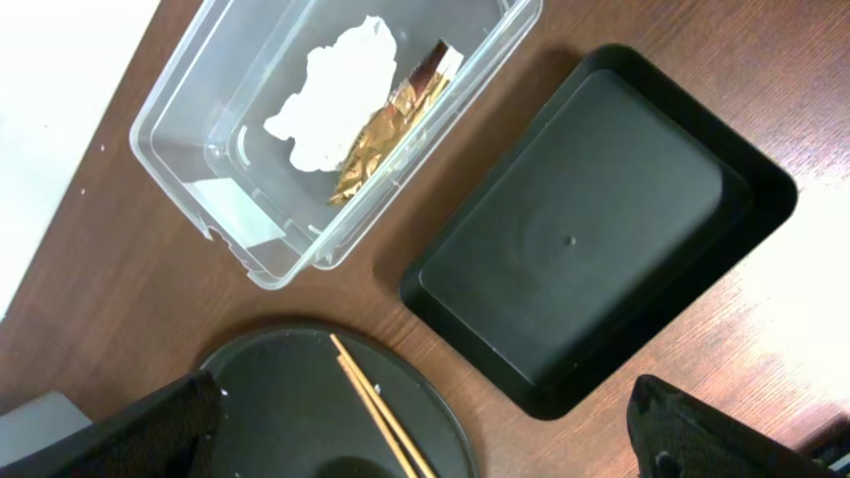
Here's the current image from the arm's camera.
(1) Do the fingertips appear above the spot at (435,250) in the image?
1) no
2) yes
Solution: 1
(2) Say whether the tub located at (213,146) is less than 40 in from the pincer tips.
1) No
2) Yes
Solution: 2
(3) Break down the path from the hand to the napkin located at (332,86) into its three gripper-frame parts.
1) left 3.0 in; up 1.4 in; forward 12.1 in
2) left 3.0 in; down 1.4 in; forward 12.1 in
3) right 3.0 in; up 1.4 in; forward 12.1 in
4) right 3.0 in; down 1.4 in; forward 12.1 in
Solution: 1
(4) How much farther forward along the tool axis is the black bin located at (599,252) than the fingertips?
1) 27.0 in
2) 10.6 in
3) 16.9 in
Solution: 2
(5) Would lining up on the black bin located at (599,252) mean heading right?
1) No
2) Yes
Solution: 2
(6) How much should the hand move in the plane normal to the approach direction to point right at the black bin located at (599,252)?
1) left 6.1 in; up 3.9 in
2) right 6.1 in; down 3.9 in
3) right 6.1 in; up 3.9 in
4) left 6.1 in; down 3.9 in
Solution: 2
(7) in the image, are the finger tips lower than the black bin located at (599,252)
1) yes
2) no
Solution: 1
